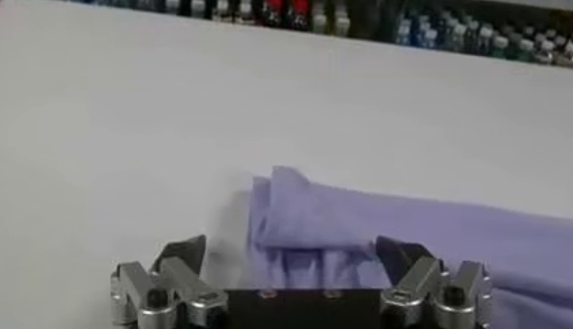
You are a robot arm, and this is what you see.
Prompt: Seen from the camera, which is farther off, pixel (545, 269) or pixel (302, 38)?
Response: That's pixel (302, 38).

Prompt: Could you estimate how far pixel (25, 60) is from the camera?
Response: Depth: 38 cm.

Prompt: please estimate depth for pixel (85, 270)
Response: It's roughly 22 cm from the lens.

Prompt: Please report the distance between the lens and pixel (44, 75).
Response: About 37 cm from the camera.

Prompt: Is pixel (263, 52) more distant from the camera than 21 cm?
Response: yes

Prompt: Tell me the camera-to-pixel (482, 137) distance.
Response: The camera is 39 cm from pixel (482, 137).

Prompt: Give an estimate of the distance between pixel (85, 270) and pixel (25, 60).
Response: About 25 cm.

